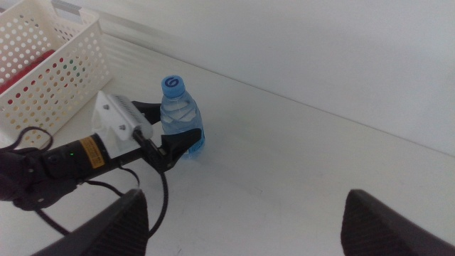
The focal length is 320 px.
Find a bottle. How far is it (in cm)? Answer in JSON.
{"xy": [180, 114], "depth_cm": 47.4}
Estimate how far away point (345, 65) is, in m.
0.54
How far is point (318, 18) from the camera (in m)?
0.51
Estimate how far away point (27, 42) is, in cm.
65.5
